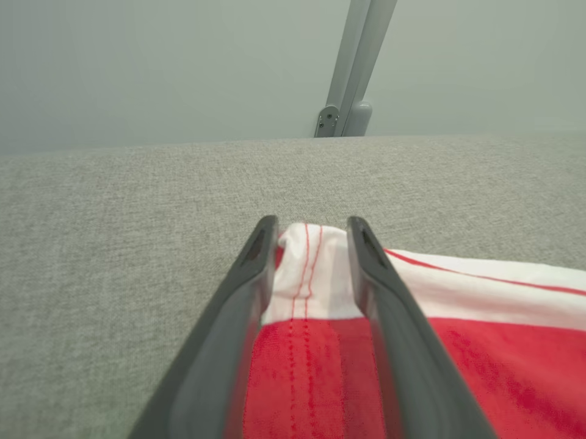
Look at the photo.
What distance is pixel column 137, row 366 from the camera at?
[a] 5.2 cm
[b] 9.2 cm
b
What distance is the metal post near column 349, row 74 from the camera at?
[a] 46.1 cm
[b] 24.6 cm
a
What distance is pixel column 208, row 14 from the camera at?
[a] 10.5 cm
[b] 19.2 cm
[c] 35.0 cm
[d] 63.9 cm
c
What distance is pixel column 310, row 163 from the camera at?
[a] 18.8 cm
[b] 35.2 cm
a
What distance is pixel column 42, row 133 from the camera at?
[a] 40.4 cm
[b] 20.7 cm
a
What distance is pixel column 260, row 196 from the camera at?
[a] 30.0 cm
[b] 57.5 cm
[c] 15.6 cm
c
